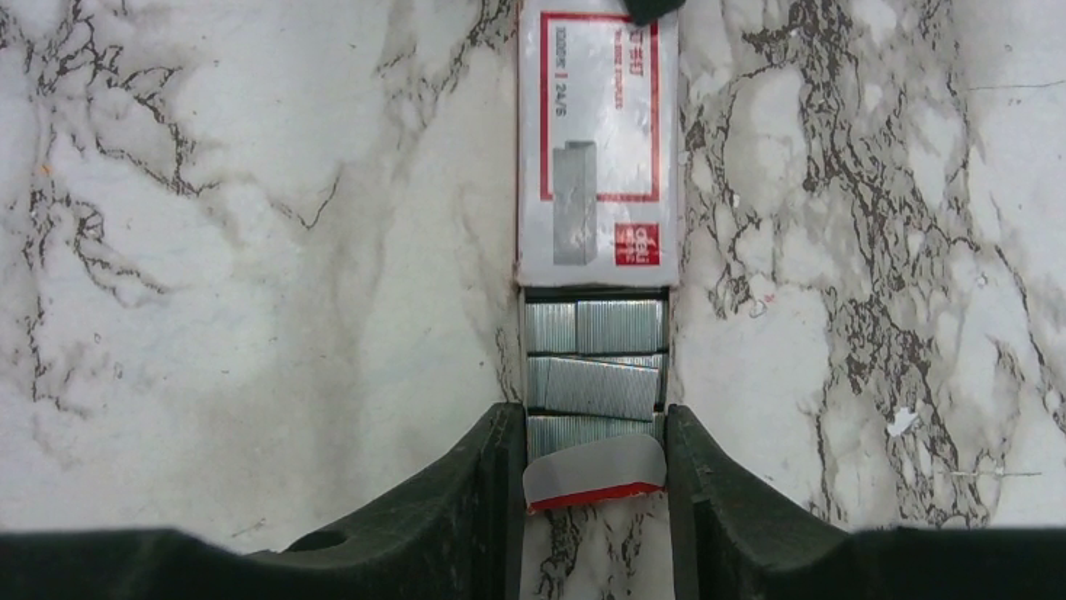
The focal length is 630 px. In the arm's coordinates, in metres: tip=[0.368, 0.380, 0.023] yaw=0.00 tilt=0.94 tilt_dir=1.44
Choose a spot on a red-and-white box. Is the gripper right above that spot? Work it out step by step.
Red-and-white box: pixel (596, 64)
Spot straight below the gripper: (597, 418)
Gap right in the picture ≈ -0.002 m
Gap up in the picture ≈ 0.079 m
Picture right, in the arm's axes = (cos(yaw), sin(yaw)) = (cos(0.00), sin(0.00)) = (1.000, 0.000)
Picture up, in the arm's axes = (-sin(yaw), cos(yaw)) = (0.000, 1.000)
Move = gap right * picture right + gap up * picture up = -0.002 * (1.000, 0.000) + 0.079 * (0.000, 1.000) = (-0.002, 0.079) m
Goal = tip + move = (0.368, 0.380) + (-0.002, 0.079) = (0.366, 0.459) m
Distance to move = sqrt((-0.002)^2 + 0.079^2) = 0.079 m
Lined up (within 0.02 m)? 0.079 >= 0.02, so no
